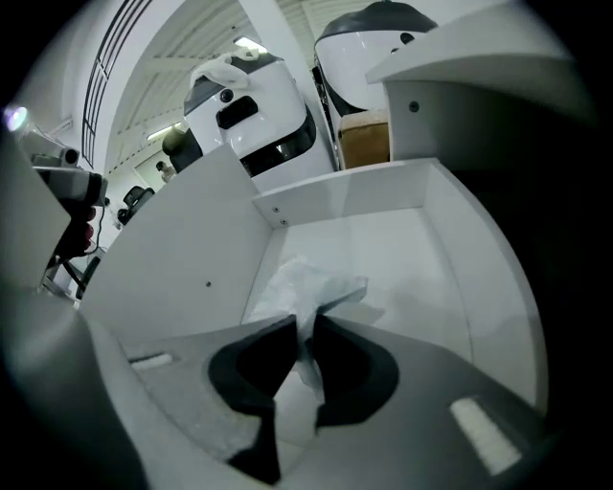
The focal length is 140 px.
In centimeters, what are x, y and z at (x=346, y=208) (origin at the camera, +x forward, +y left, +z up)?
(24.3, -6.8, 6.3)

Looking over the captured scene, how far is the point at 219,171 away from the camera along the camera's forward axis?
0.621ft

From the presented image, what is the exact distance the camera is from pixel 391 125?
14.8 cm

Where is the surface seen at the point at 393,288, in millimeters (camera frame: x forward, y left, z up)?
(162, -108, -56)

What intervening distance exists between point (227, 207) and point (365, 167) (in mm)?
217

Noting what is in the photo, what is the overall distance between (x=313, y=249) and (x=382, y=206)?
140 millimetres

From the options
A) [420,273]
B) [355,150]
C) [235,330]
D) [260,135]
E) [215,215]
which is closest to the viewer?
[235,330]

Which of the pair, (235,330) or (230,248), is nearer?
(235,330)

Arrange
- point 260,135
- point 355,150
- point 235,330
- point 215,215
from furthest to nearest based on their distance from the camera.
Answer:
point 260,135
point 355,150
point 215,215
point 235,330

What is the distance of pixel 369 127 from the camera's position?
0.233m

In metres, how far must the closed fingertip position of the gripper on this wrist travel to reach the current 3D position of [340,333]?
0.041

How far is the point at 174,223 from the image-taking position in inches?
5.18

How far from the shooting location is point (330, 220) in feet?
0.870

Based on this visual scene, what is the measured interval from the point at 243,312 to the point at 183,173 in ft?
0.740

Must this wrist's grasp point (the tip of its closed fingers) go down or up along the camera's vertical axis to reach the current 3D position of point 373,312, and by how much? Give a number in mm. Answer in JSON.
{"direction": "down", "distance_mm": 29}

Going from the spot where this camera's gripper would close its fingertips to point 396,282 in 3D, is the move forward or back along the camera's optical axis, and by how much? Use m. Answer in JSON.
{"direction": "forward", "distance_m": 0.058}

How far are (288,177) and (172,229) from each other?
23.64 inches

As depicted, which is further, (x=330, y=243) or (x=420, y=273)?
(x=330, y=243)

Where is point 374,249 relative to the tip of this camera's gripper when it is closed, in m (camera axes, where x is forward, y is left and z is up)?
(0.096, -0.108, 0.045)

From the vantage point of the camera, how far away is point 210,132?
450 mm

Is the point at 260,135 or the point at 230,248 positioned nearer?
the point at 230,248

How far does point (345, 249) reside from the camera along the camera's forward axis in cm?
22.1

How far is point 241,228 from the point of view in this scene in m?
0.232

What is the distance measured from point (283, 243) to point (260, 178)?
19.71 inches

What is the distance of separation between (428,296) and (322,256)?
0.157 metres

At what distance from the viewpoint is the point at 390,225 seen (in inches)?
8.46

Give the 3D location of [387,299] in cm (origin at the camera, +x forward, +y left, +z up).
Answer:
(15.8, -9.9, -6.7)
